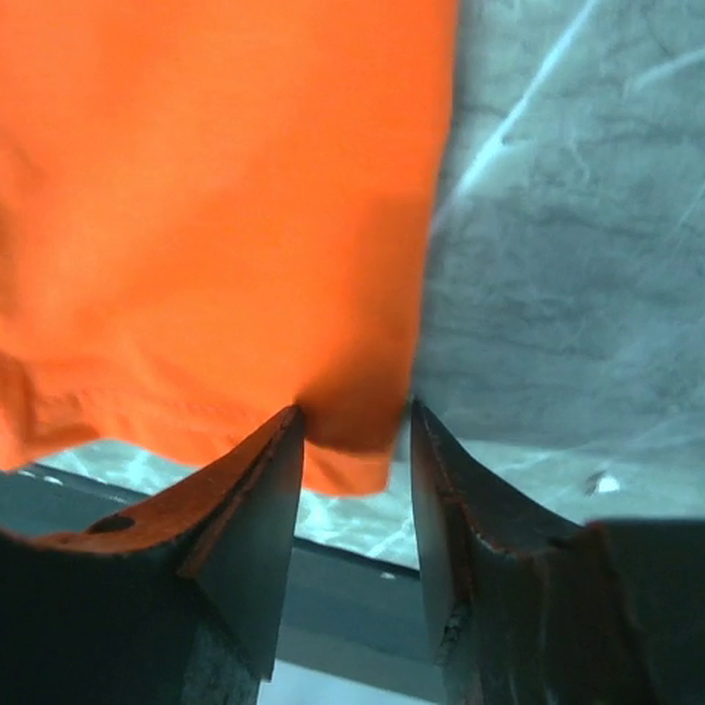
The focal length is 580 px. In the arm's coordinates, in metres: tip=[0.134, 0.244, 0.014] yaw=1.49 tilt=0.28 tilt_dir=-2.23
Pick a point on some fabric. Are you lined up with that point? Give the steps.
Fabric: at (163, 204)
Going straight down, the gripper lands at: (355, 421)
Error right in the picture ≈ -0.038 m
Error up in the picture ≈ 0.057 m
Picture right, in the arm's axes = (cos(yaw), sin(yaw)) = (cos(1.49), sin(1.49)) = (0.081, 0.997)
Picture up, in the arm's axes = (-sin(yaw), cos(yaw)) = (-0.997, 0.081)
Move = error right · picture right + error up · picture up = -0.038 · (0.081, 0.997) + 0.057 · (-0.997, 0.081) = (-0.060, -0.033) m
New position = tip + move = (0.134, 0.244) + (-0.060, -0.033) = (0.074, 0.211) m
Distance to move = √((-0.060)² + (-0.033)²) = 0.068 m
Lined up (within 0.02 m)? 0.068 ≥ 0.02, so no
